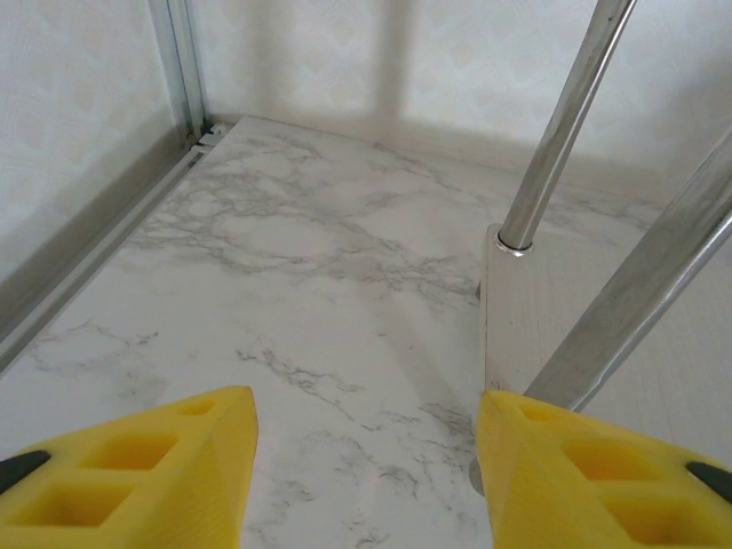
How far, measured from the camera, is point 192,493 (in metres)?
0.064

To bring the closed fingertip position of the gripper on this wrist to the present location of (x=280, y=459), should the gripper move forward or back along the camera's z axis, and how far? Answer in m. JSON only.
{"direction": "forward", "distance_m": 0.189}

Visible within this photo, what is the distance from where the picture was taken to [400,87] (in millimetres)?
498

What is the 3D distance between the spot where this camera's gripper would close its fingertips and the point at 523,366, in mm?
202

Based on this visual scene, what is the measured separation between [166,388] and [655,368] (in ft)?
1.060

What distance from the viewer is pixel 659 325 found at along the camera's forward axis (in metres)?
0.303

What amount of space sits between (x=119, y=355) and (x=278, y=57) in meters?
0.367

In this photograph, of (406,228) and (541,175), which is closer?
(541,175)

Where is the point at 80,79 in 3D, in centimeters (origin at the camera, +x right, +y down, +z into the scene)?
(-25.9, -17.6, 40.4)

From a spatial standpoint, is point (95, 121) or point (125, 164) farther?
point (125, 164)

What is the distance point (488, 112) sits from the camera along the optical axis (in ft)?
1.617

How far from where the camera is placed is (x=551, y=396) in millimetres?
203

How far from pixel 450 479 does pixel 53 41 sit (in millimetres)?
458

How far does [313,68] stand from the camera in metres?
0.508

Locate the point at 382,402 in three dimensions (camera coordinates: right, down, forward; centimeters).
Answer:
(1.3, 9.2, 31.8)

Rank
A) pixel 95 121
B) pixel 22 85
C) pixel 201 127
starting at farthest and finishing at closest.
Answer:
1. pixel 201 127
2. pixel 95 121
3. pixel 22 85

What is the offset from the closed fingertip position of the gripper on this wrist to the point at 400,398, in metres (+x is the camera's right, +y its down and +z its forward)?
(0.025, 0.061, 0.225)

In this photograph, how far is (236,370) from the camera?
32.5 cm

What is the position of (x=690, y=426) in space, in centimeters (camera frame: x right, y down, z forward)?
(18.6, 8.8, 25.3)

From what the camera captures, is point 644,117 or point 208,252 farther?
point 644,117

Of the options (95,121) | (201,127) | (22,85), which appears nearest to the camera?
(22,85)

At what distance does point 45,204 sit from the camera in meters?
0.399

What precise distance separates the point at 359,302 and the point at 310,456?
13.4 cm

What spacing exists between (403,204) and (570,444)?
0.418 metres

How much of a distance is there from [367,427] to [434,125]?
35.9cm

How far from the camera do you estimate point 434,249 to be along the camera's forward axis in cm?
43.1

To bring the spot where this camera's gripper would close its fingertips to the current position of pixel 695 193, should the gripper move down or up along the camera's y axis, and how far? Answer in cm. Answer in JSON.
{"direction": "up", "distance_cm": 5.3}
